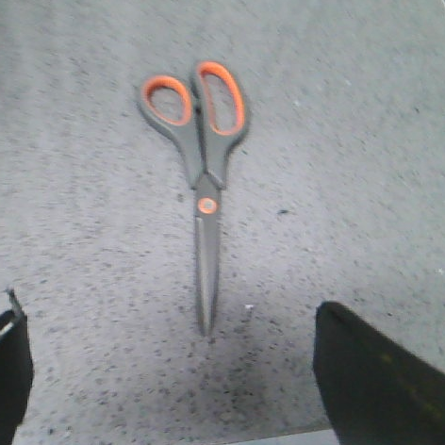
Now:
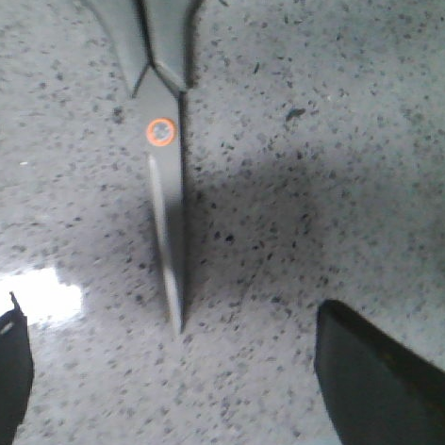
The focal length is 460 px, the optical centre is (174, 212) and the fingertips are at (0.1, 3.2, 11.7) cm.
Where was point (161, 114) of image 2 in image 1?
[209, 196]
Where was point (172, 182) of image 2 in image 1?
[211, 234]
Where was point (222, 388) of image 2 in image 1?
[233, 381]
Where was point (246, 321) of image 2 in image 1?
[251, 333]
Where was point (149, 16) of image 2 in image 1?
[207, 148]
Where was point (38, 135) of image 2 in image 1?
[131, 201]
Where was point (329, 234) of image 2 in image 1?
[304, 283]
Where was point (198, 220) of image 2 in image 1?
[223, 263]
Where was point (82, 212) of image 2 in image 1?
[151, 248]
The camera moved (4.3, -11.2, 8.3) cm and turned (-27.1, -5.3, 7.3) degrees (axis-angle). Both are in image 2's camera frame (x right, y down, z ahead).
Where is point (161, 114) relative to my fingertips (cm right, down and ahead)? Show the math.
In image 1: (209, 196)
Lens distortion: small
Without the rotation = (209, 196) rotated by (27.1, 5.3, -7.3) degrees = (243, -54)
Disparity in y = -54 - 114 = -168 px
Pixels from centre = -54 - 212 = -266 px
Depth = (focal length * move down - pixels from centre * move ahead) / disparity = (460 * (-11.2) - (-266) * 8.3) / (-168) = (-5152 - (-2207.8)) / (-168) = -2944.2 / (-168) = 17.5 cm
Right of the camera = (x - centre x) * depth / focal length = (161 - 174) * 17.5 / 460 = -0.5 cm
Down from the camera = (y - centre y) * depth / focal length = (114 - 212) * 17.5 / 460 = -3.7 cm
From the fingertips = (right, down, depth) - fingertips = (-0.5, -3.7, 17.5) - (0.1, 3.2, 11.7) = (-0.6, -6.9, 5.8) cm
If I closed now, would that point be between the fingertips? no
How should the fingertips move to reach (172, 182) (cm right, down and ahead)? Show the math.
In image 1: (211, 234)
Lens distortion: small
Without the rotation = (211, 234) rotated by (27.1, 5.3, -7.3) degrees = (249, -6)
Disparity in y = -6 - 182 = -188 px
Pixels from centre = -6 - 212 = -218 px
Depth = (focal length * move down - pixels from centre * move ahead) / disparity = (460 * (-11.2) - (-218) * 8.3) / (-188) = (-5152 - (-1809.4)) / (-188) = -3342.6 / (-188) = 17.8 cm
Right of the camera = (x - centre x) * depth / focal length = (172 - 174) * 17.8 / 460 = -0.1 cm
Down from the camera = (y - centre y) * depth / focal length = (182 - 212) * 17.8 / 460 = -1.2 cm
From the fingertips = (right, down, depth) - fingertips = (-0.1, -1.2, 17.8) - (0.1, 3.2, 11.7) = (-0.2, -4.4, 6.1) cm
If I closed now, would that point be between the fingertips? no
